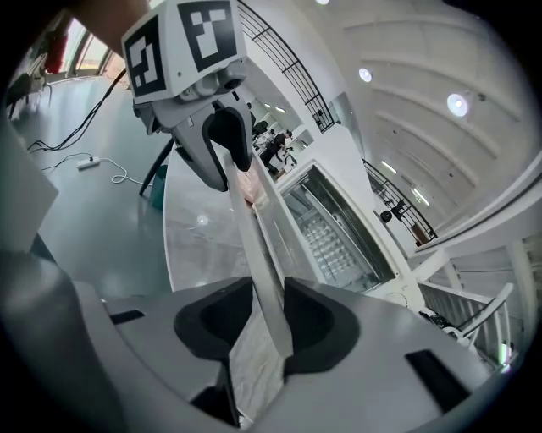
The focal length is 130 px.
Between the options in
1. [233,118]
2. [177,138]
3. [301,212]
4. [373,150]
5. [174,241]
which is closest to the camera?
[177,138]

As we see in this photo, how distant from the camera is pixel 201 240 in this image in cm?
21.8

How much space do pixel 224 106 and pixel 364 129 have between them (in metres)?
7.14

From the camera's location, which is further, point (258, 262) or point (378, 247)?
point (378, 247)

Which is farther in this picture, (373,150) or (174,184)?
(373,150)

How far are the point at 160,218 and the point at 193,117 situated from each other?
3.310 feet

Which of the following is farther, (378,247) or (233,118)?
(378,247)

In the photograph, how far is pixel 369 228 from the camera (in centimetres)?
20.4

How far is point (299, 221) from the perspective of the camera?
55.2 centimetres

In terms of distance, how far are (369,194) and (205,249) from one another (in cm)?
418.9

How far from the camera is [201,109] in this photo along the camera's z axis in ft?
0.29

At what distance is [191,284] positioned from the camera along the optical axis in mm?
159

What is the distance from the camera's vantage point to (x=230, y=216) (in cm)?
32.6

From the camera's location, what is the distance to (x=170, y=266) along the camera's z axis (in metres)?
0.15

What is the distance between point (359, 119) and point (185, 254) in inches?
279.83

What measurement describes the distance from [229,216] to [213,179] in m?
0.20

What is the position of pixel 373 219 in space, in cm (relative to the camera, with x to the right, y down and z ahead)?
(19.5, 1.0, 20.1)

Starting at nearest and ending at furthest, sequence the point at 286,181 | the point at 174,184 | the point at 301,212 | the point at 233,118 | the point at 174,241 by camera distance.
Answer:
the point at 233,118 < the point at 174,241 < the point at 174,184 < the point at 286,181 < the point at 301,212

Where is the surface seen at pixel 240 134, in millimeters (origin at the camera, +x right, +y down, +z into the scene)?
(-39, -105, 150)

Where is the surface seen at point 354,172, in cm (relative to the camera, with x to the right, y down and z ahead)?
(264.2, -132.7, 347.2)

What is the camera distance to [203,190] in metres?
0.30

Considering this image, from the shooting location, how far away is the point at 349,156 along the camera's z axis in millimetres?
3669

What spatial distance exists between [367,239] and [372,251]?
0.03 meters
